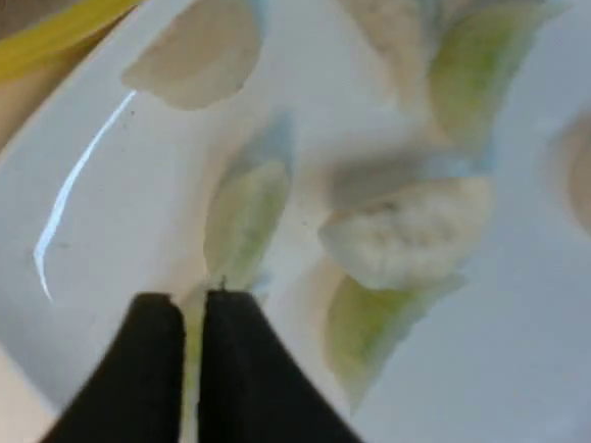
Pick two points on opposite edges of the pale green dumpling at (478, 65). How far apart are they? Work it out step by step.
Physical size: about 4.7 cm
Edges: (442, 130), (516, 0)
Apparent size = sqrt((516 - 442)^2 + (130 - 0)^2) = 150 px
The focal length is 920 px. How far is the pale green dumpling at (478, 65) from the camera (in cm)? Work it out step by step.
Depth = focal length * physical size / apparent size = 920 * 4.7 / 150 = 28.8 cm
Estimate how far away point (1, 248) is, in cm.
27.4
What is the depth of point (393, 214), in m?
0.280
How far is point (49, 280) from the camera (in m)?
0.282
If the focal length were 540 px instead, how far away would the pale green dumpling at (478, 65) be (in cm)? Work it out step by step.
Depth = focal length * physical size / apparent size = 540 * 4.7 / 150 = 16.9 cm
